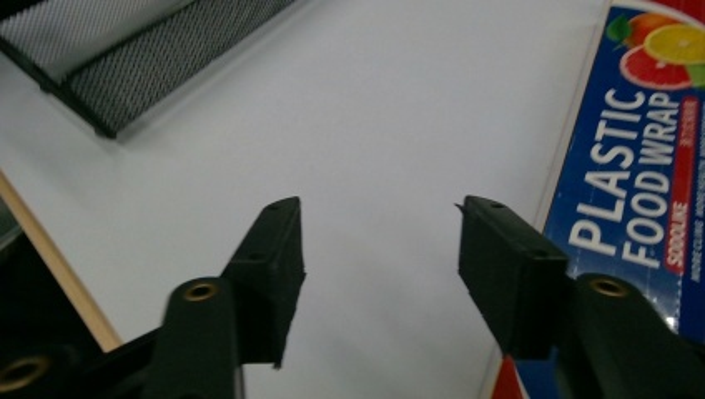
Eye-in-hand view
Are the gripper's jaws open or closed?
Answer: Open
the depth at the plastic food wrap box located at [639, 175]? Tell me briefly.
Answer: That's 5.2 inches.
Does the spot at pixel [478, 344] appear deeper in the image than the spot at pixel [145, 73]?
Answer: no
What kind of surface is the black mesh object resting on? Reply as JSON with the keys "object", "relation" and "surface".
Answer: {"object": "black mesh object", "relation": "on", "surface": "white tabletop"}
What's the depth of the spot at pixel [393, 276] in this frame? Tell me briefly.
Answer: It's roughly 7.5 inches from the lens.
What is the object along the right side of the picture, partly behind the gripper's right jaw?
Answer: It is a blue box of plastic food wrap.
